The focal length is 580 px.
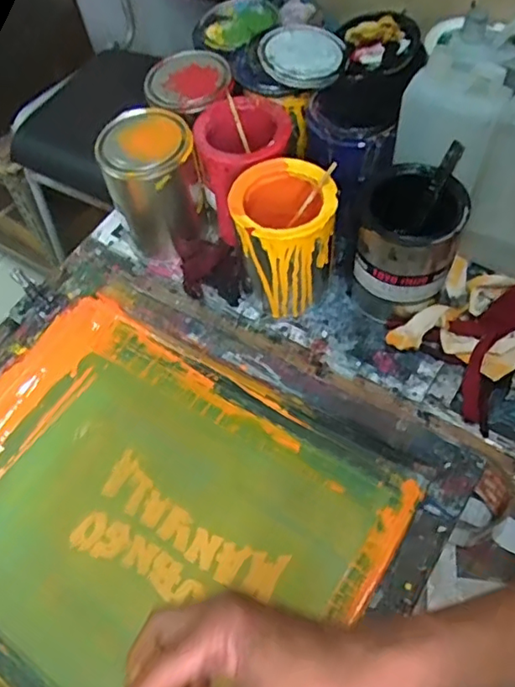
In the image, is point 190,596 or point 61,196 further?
point 61,196

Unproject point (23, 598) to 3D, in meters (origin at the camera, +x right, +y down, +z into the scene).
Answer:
(-0.219, 0.238, 0.538)

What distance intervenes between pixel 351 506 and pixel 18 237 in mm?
1312

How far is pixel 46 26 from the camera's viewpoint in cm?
135.0

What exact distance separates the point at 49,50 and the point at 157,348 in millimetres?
1090

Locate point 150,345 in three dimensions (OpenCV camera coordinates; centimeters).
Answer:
(-12.1, 0.2, 65.8)

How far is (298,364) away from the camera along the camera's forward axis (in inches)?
25.84

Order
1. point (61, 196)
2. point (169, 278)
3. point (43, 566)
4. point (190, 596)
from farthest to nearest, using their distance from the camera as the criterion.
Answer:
point (61, 196) > point (169, 278) > point (43, 566) > point (190, 596)

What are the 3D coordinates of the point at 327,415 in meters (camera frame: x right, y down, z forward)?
(0.067, 0.069, 0.560)

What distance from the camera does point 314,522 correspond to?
20.87 inches

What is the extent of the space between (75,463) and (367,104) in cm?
51.6

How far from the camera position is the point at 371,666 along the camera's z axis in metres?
0.321

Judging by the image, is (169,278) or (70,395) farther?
(169,278)

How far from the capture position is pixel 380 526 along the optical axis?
20.12 inches

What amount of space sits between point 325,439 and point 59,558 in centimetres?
28.3

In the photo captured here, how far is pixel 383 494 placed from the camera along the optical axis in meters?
0.529

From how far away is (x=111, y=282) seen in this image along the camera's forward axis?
0.674 meters

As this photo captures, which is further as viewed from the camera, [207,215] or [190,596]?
[207,215]

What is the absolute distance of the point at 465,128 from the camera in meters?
0.559

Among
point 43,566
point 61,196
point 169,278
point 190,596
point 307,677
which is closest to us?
point 307,677

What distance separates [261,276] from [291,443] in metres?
0.181

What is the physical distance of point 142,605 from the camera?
523 mm

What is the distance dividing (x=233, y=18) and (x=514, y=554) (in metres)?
0.683
